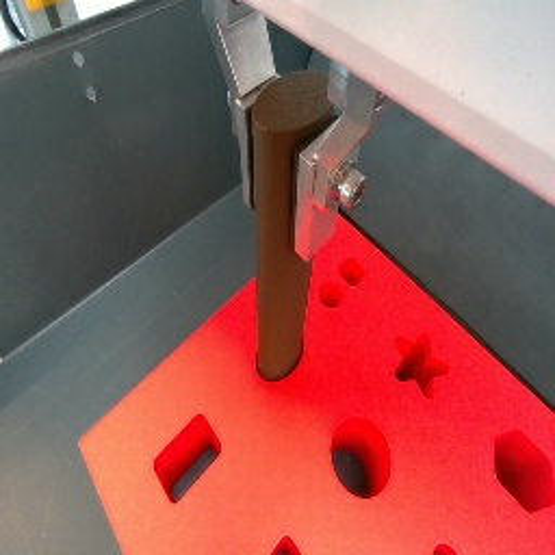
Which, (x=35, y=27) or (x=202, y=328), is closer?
(x=202, y=328)

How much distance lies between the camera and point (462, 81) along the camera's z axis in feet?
0.212

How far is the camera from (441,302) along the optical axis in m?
0.310

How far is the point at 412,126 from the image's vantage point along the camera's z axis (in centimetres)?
31.9

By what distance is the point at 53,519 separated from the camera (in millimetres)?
221

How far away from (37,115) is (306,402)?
0.789 ft

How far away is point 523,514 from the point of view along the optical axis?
182 mm

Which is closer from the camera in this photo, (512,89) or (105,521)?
(512,89)

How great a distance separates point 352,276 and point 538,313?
14.9cm

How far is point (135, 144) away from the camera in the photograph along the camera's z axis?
11.51 inches

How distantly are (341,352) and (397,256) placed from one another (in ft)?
0.455

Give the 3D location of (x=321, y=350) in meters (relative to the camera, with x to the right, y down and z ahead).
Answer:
(0.034, 0.037, 0.229)

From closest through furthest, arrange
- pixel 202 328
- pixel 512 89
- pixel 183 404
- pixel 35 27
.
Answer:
pixel 512 89
pixel 183 404
pixel 202 328
pixel 35 27

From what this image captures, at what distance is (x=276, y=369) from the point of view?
0.682ft

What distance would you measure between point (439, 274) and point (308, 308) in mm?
144

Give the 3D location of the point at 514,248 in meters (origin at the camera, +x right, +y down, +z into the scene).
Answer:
(0.200, -0.018, 0.275)

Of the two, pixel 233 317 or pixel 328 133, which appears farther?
pixel 233 317

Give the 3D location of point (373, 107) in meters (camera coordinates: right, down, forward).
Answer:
(0.030, -0.037, 0.098)

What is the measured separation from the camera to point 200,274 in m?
0.320

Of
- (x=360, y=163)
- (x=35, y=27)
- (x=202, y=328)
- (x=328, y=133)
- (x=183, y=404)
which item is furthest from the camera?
(x=360, y=163)

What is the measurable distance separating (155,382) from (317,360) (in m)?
0.106

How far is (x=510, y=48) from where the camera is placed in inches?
2.32

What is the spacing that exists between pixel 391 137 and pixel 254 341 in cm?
21.2
